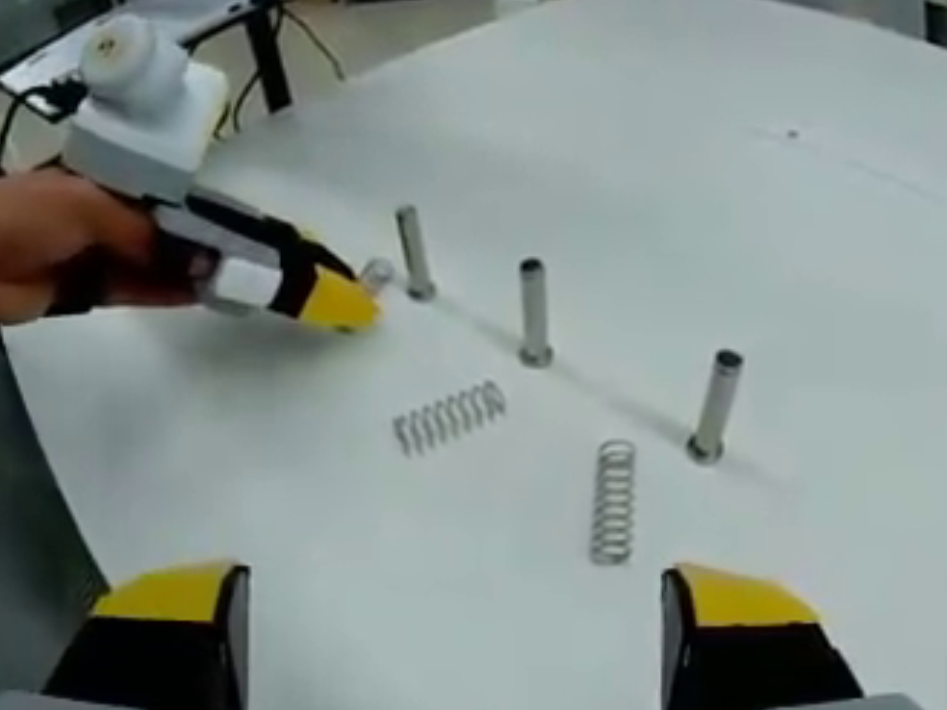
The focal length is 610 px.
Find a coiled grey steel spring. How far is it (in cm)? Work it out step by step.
Location: (466, 411)
Opposite edges: (400, 439), (504, 396)
Size in pixels = sqrt((504 - 400)^2 + (439 - 396)^2) = 113 px
Actual size: about 5.4 cm
Distance = focal length * actual size / size in pixels = 610 * 5.4 / 113 = 29.2 cm
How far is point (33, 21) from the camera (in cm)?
444.7
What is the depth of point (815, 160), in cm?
43.1
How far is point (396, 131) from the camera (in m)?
0.553
